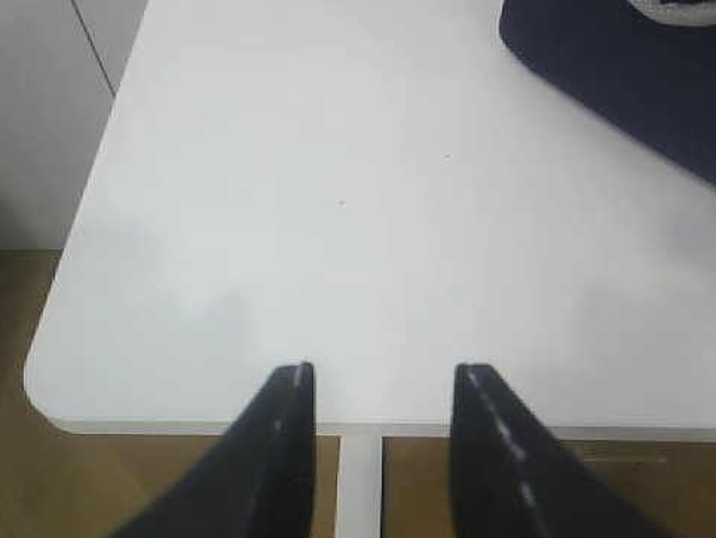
Check whether the bag seen at (697,57) sits less than 18 inches away from the jaw tips. Yes or no?
yes
